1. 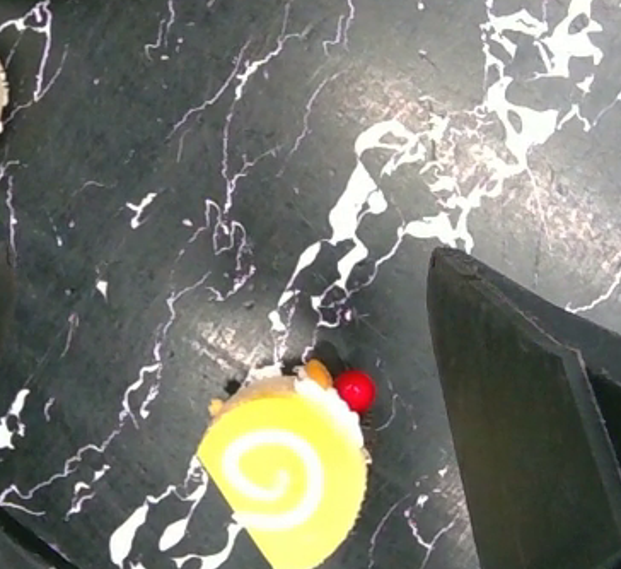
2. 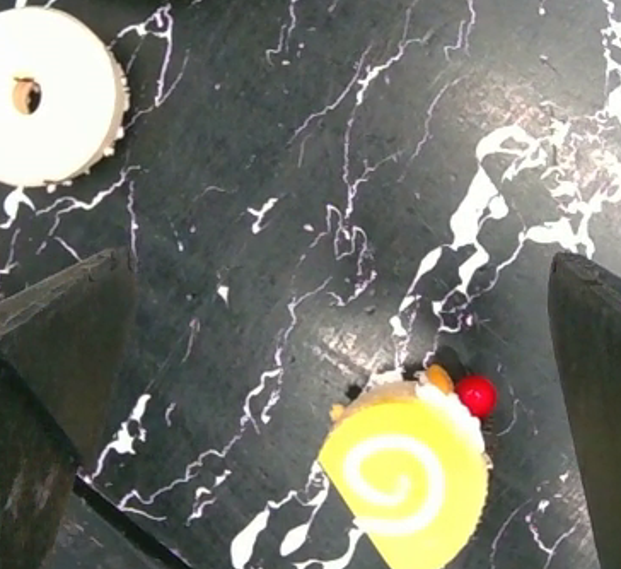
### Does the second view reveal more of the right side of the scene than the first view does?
No

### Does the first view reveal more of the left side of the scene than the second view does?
No

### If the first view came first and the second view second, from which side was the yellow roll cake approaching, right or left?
Left

